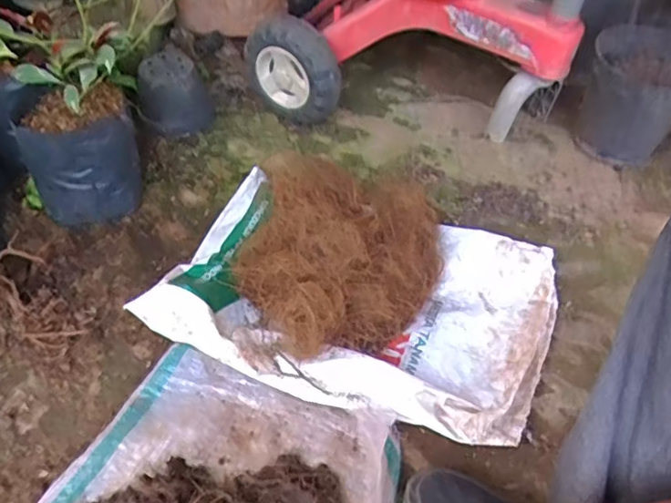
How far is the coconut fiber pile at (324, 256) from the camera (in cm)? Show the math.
Edge pixels: (232, 265), (442, 265)
Actual size ≈ 27.0 cm
Apparent size = 442 − 232 = 210 px
Focal length ≈ 560 px
Distance from the camera = focal length × actual size ÷ apparent size = 560 × 27.0 ÷ 210 = 72.0 cm
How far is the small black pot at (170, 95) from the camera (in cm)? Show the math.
Edge pixels: (171, 44), (171, 135)
Actual size ≈ 15.9 cm
Apparent size = 135 − 44 = 91 px
Distance from the camera = focal length × actual size ÷ apparent size = 560 × 15.9 ÷ 91 = 97.8 cm
